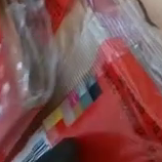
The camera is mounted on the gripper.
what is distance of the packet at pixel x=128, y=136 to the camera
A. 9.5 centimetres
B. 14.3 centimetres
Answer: A.
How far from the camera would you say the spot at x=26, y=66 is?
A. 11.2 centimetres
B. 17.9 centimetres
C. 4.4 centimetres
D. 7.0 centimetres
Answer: A.
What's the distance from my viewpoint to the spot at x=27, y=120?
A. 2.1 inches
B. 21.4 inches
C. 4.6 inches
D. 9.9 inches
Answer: C.
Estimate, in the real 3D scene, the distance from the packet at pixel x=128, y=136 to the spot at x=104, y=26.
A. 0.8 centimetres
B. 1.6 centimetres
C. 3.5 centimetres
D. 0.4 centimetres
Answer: C.
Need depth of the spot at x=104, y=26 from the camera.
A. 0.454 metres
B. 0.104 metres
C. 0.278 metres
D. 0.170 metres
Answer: B.
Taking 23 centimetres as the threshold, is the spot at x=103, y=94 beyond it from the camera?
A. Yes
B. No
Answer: B.
